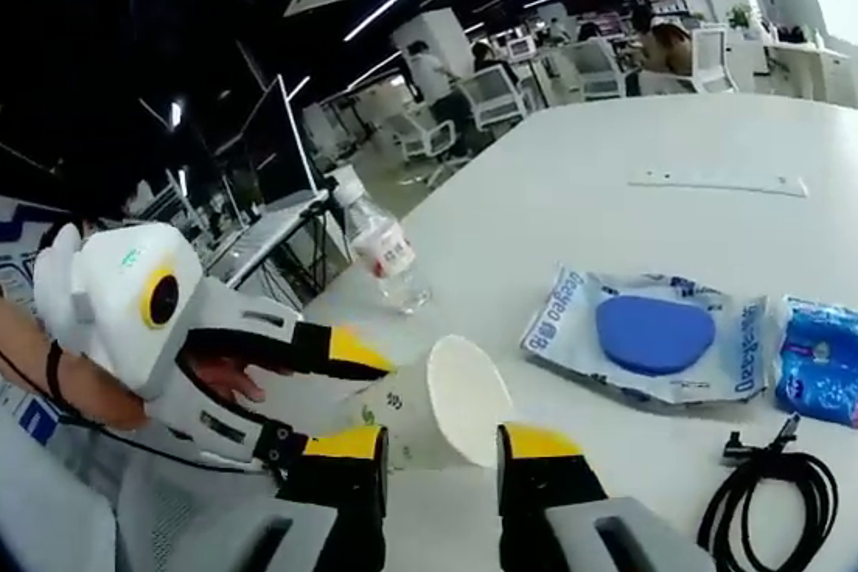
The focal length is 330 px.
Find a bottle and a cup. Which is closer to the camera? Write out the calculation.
Bottle: at (375, 233), depth ≈ 34.5 cm
Cup: at (443, 404), depth ≈ 12.8 cm
Compare the depths: 12.8 < 34.5
Closer: cup
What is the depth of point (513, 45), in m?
2.80
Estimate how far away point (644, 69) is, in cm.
164.9
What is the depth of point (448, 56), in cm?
407.9
